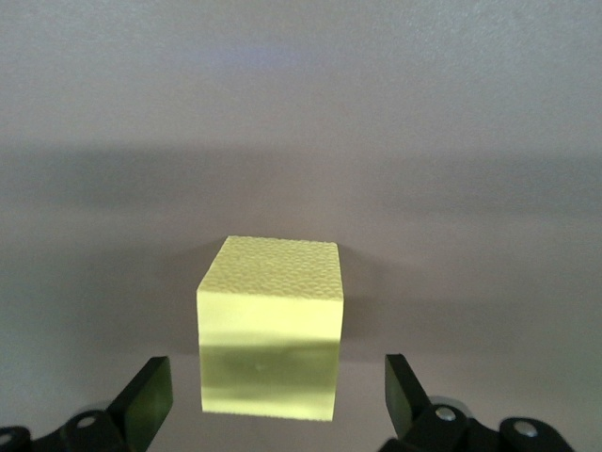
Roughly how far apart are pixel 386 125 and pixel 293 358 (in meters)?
0.110

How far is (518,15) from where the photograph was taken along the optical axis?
0.494 feet

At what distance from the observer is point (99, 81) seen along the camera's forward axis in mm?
168

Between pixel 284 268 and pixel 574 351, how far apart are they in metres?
0.176

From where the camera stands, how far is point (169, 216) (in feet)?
0.619

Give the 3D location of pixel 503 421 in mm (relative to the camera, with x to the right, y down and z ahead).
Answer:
(56, 54, 100)

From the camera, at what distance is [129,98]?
6.68 inches

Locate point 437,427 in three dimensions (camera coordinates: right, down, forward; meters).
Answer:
(0.037, 0.054, 0.098)

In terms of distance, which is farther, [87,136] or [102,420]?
[87,136]

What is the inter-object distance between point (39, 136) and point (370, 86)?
0.160 m

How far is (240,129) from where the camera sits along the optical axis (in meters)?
0.172

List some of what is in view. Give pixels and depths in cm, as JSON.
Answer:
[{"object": "yellow cube", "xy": [269, 323], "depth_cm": 13.3}]

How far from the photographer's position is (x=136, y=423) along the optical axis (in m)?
0.118

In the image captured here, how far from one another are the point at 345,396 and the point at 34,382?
19.6cm

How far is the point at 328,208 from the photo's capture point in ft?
0.603

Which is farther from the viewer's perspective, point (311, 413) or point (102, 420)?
point (311, 413)

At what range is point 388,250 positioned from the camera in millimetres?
190

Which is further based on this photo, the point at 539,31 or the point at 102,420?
the point at 539,31
